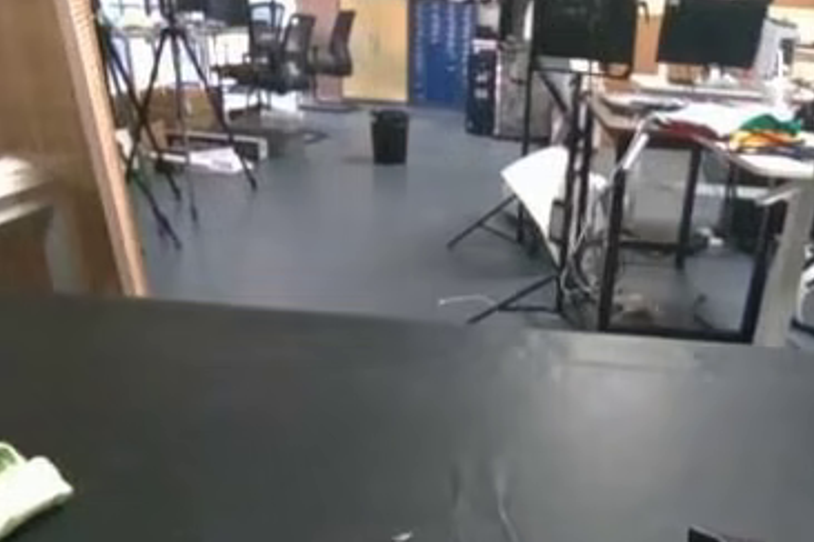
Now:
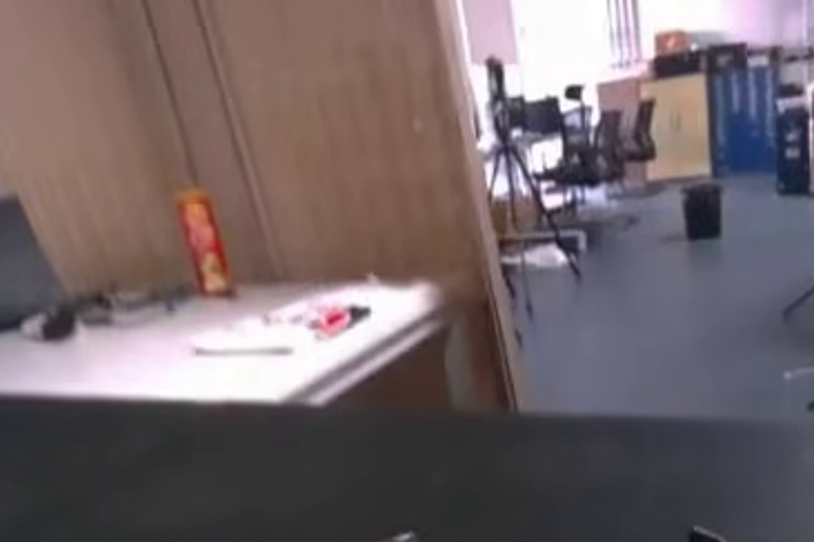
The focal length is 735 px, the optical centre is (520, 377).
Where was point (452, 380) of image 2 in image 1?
[54, 268]
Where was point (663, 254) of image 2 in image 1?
[347, 174]
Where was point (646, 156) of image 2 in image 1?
[341, 71]
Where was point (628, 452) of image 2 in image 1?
[166, 329]
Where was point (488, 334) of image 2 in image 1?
[93, 224]
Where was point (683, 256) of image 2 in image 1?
[367, 179]
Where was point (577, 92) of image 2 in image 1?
out of view
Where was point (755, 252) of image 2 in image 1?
[433, 184]
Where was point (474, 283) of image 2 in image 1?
[78, 167]
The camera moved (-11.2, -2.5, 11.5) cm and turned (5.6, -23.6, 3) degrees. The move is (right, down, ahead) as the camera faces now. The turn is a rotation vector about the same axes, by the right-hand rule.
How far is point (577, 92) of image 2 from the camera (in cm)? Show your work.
In image 1: out of view, so can't triangulate
Estimated depth ≈ 659.8 cm
